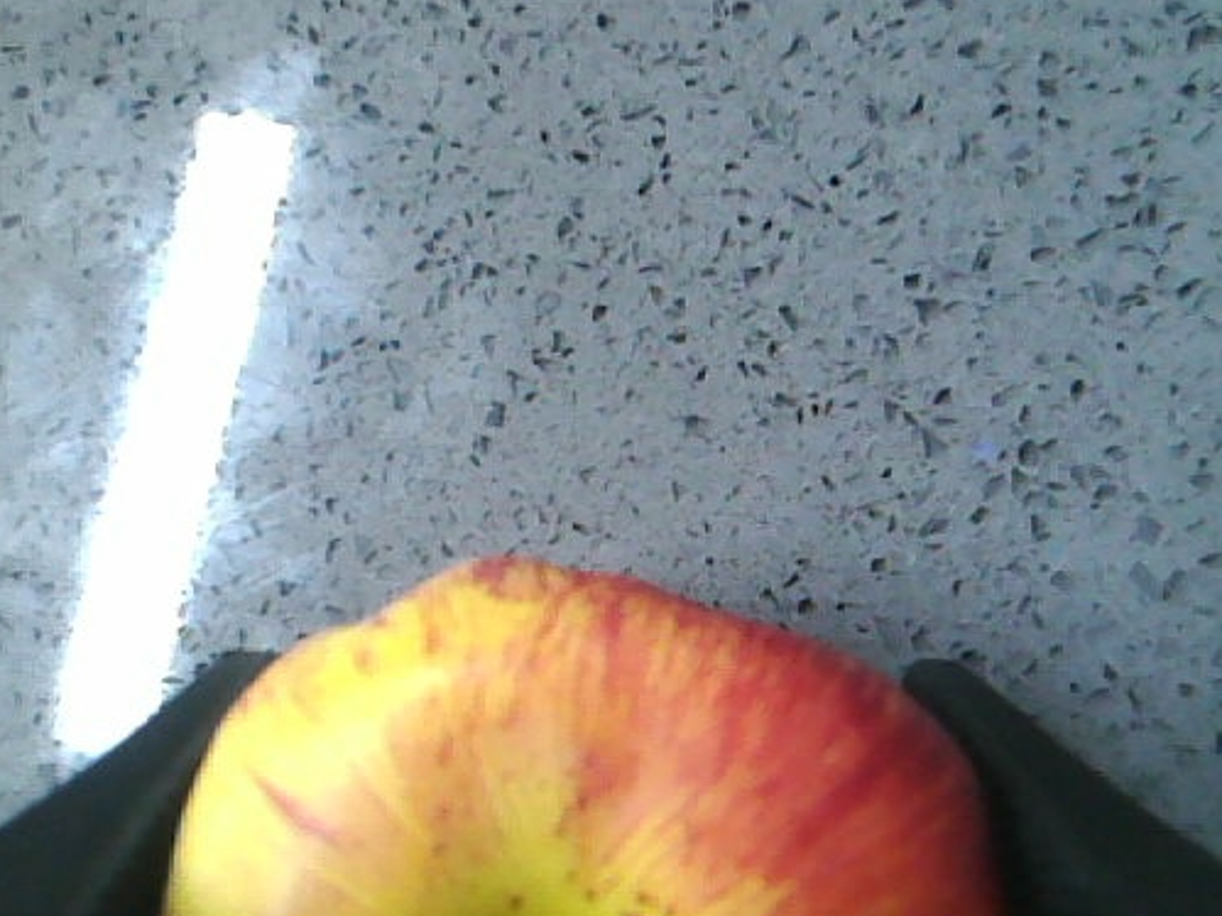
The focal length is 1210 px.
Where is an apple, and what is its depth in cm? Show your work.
Position in the image: (537, 819)
Edge pixels: (184, 814), (983, 814)
Size in the image = 983 - 184 = 799 px
Physical size ≈ 5.9 cm
Depth = focal length · physical size / size in the image = 1210 · 5.9 / 799 = 8.9 cm
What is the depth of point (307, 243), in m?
0.17
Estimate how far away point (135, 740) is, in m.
0.10
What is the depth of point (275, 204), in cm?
16.6
